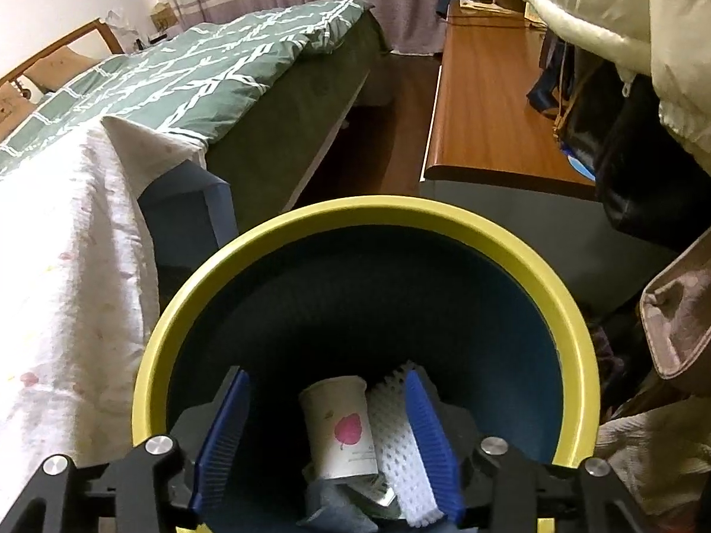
[request] In the real world, how wide is the white paper cup (cm)?
[reply] 5.3
[request] Who is nearer to the camera, the green checked quilt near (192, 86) or the white paper cup?
[reply] white paper cup
